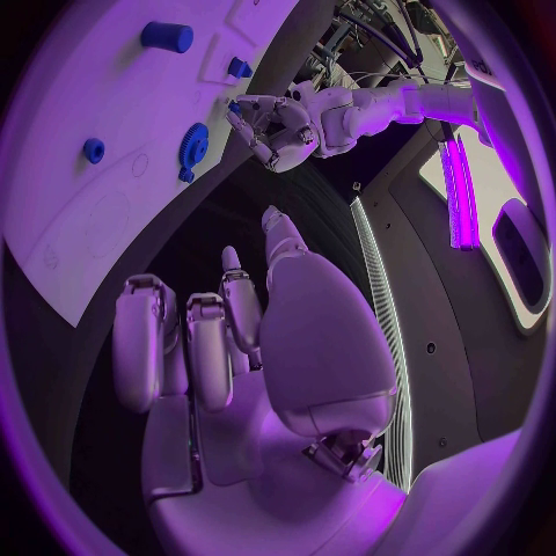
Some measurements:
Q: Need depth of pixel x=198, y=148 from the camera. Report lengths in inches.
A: 7.4 inches.
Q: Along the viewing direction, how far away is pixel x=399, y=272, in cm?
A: 161.3 centimetres.
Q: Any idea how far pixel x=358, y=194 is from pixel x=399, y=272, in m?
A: 1.719 metres.
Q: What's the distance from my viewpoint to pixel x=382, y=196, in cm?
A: 217.4 centimetres.
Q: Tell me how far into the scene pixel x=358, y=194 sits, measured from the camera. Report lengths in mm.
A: 2720 millimetres.
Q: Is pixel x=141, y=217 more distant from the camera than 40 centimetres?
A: No.
